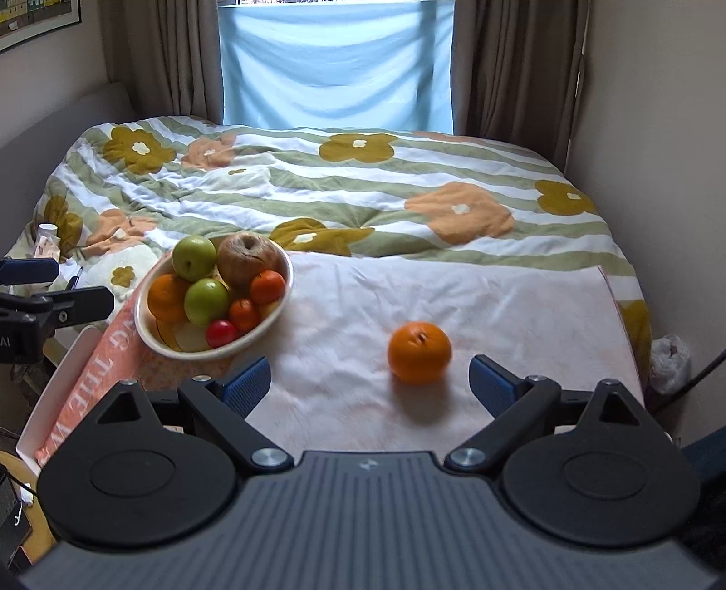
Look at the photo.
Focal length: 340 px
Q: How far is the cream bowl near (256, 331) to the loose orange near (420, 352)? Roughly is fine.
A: That's roughly 16 cm.
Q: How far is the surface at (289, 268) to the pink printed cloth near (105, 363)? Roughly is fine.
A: That's roughly 26 cm.
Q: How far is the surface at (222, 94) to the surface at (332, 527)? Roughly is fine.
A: That's roughly 182 cm.
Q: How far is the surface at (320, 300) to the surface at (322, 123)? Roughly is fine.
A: That's roughly 138 cm.
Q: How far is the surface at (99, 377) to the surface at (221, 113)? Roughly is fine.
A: That's roughly 160 cm.
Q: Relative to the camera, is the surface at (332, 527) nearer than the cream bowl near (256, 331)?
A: yes
